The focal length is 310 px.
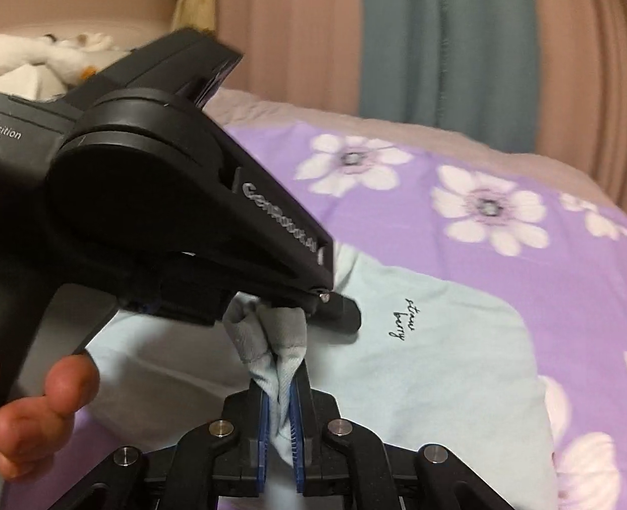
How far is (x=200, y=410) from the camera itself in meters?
0.128

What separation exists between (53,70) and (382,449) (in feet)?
3.980

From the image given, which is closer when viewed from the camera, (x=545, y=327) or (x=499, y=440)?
(x=499, y=440)

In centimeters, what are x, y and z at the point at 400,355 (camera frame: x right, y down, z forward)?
(4.9, 5.4, 16.2)

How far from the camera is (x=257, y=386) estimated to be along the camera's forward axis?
0.096 meters

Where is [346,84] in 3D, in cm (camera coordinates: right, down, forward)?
(15.5, -72.9, 119.2)

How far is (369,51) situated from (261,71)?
1.670 ft

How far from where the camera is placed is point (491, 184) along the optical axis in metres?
0.488

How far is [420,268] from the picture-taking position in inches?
12.86

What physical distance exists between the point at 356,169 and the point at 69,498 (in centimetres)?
57.9

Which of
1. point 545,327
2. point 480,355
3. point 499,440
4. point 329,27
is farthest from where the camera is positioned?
point 329,27

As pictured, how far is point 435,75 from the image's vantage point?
1.031 meters

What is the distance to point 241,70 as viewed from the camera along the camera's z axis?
4.221ft

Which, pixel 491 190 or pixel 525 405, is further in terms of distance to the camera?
pixel 491 190

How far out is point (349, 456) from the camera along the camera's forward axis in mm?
65

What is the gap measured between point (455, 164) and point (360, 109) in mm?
809

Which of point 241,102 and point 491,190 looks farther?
point 241,102

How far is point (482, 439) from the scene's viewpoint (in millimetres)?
117

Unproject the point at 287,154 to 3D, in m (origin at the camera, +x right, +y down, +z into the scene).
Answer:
(-0.051, -0.209, 0.626)

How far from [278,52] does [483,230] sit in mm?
1233

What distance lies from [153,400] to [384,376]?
121 mm

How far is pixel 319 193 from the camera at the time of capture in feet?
1.717

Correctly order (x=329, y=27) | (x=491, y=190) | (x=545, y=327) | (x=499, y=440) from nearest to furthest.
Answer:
(x=499, y=440) → (x=545, y=327) → (x=491, y=190) → (x=329, y=27)
